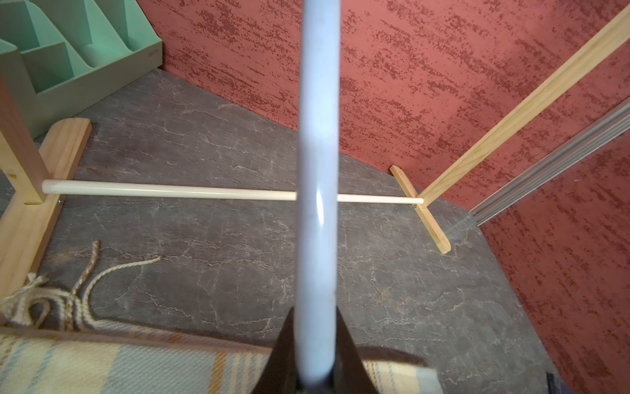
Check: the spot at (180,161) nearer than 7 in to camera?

Nope.

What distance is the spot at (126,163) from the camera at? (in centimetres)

28.0 cm.

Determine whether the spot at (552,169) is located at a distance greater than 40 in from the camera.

Nope.

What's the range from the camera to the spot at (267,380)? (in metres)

0.060 m.

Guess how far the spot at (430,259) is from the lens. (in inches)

16.5 in.

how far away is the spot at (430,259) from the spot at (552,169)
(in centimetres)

38.8 cm.

